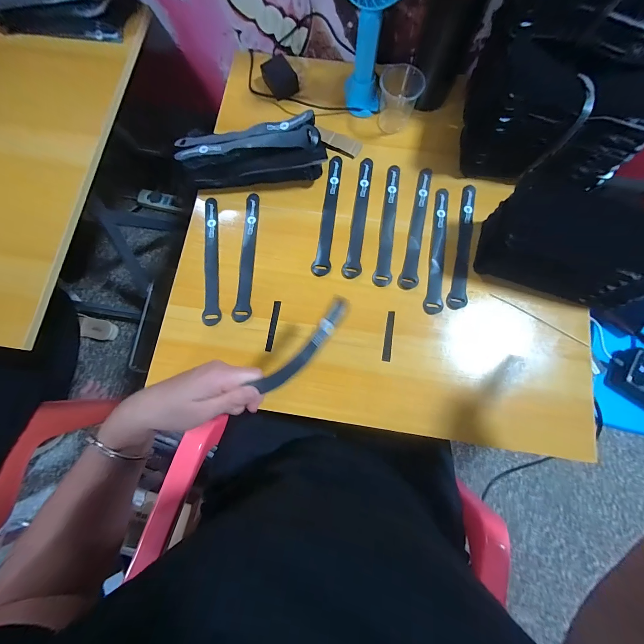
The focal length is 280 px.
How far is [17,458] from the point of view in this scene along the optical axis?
2.013 feet

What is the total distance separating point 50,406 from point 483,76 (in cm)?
110.9

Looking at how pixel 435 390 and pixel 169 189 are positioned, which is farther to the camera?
pixel 169 189

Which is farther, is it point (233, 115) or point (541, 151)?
point (233, 115)

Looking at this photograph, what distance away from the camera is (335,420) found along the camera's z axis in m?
0.389

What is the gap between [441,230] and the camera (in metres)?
0.428

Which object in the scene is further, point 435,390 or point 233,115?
point 233,115

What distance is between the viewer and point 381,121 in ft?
1.585

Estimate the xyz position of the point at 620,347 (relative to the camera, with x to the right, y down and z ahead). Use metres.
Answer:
(0.516, 0.044, 0.479)

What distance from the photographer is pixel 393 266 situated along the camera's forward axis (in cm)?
41.2

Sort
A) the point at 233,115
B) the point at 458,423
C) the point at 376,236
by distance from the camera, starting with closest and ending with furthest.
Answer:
the point at 458,423, the point at 376,236, the point at 233,115

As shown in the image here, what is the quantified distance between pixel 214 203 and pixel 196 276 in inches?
4.94

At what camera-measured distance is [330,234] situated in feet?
1.399

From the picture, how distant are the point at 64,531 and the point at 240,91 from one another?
2.156 ft

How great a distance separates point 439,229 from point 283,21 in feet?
1.598

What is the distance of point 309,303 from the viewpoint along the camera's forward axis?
404mm

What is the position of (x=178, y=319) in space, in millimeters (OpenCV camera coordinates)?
(-204, -4, 395)

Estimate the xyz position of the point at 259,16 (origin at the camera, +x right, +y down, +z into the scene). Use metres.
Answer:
(-0.116, -0.567, 0.514)

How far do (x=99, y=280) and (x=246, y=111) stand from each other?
2.934ft

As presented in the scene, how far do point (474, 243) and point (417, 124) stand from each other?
24.4 cm

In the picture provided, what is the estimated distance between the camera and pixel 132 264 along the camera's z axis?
0.813 m

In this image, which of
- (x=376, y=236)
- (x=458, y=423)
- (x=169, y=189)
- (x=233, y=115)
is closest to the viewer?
(x=458, y=423)

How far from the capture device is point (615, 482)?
0.863 m
